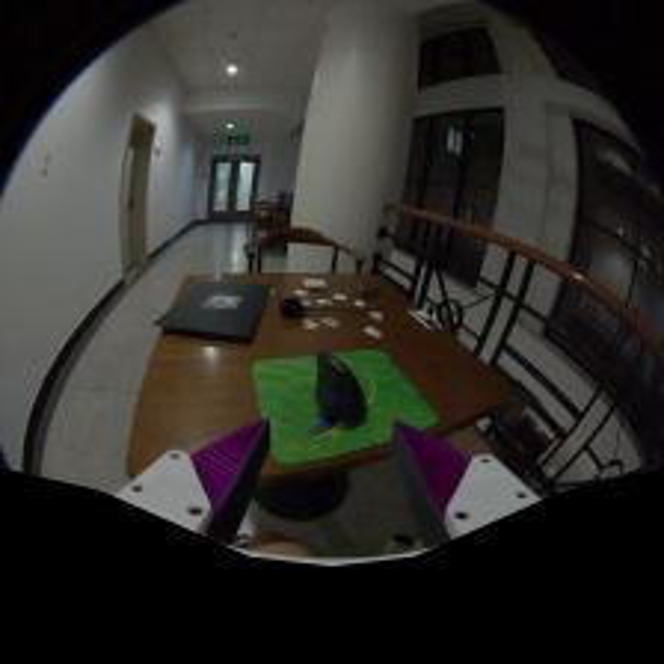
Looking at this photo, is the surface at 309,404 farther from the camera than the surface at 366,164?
No.

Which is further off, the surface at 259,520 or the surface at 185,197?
surface at 185,197

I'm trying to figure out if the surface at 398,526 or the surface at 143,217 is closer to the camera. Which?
surface at 398,526

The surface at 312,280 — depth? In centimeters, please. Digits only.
84.3

